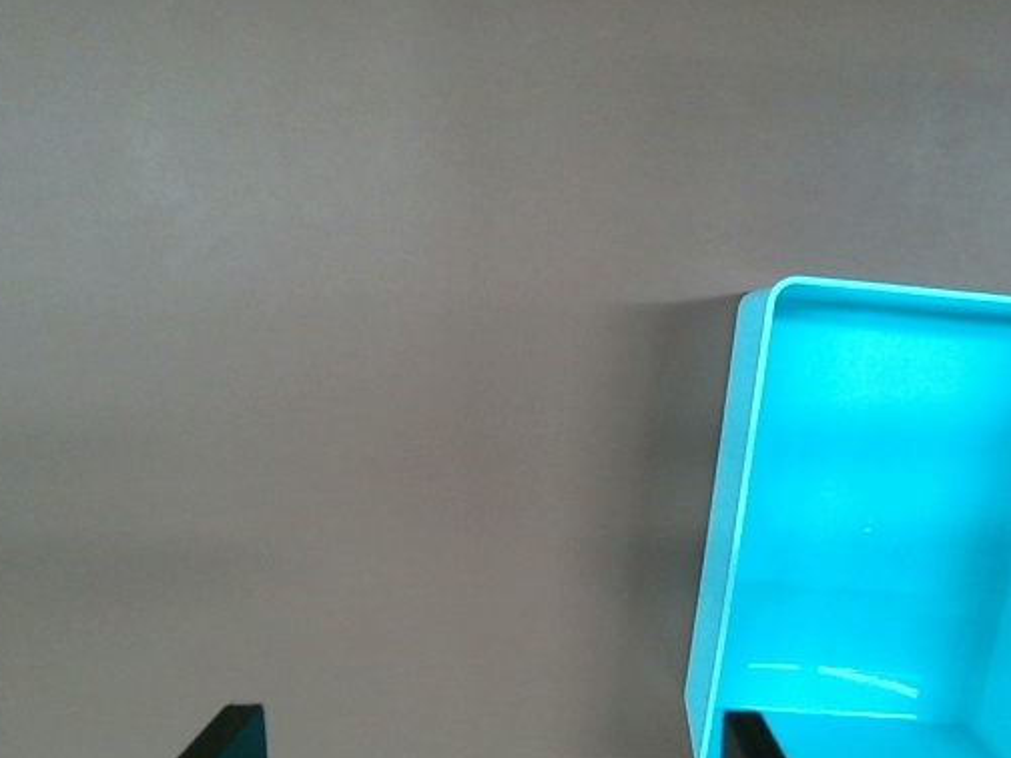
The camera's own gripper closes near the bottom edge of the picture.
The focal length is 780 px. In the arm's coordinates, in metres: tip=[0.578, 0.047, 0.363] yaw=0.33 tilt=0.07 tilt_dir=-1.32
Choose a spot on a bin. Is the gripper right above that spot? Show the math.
Bin: pixel (741, 502)
Going straight down, the gripper lands at: (533, 431)
Offset right in the image ~ 0.115 m
Offset up in the image ~ -0.022 m
Image right, in the arm's axes = (cos(yaw), sin(yaw)) = (cos(0.33), sin(0.33)) = (0.946, 0.324)
Image up, in the arm's axes = (-sin(yaw), cos(yaw)) = (-0.324, 0.946)
Move = offset right * image right + offset up * image up = 0.115 * (0.946, 0.324) + (-0.022) * (-0.324, 0.946) = (0.116, 0.016) m
Target = tip + move = (0.578, 0.047) + (0.116, 0.016) = (0.694, 0.063) m
Length of the move = sqrt(0.116**2 + 0.016**2) = 0.117 m
Lined up (within 0.02 m)? 0.117 >= 0.02, so no
